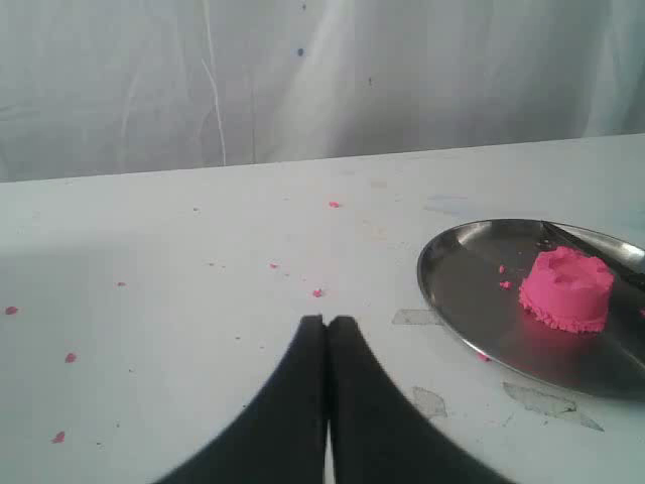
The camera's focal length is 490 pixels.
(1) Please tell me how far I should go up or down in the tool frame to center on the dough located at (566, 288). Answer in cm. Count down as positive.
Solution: +11.9
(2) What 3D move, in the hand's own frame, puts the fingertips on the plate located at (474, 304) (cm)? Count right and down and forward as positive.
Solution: (+12.6, +14.1, +26.4)
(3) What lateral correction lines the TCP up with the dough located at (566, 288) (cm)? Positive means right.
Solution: +19.3
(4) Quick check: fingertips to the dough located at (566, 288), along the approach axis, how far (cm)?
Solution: 25.2
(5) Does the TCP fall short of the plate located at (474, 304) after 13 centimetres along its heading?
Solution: Yes.
